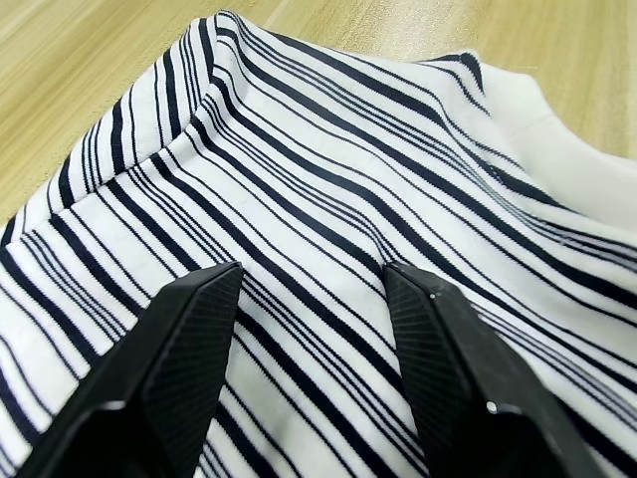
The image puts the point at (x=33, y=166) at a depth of 5.6 inches.
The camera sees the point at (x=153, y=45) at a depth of 6.6 inches.
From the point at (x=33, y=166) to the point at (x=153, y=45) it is 3.6 inches.
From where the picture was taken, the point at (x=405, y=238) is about 4.1 inches away.
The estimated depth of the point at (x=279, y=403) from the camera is 3.4 inches.
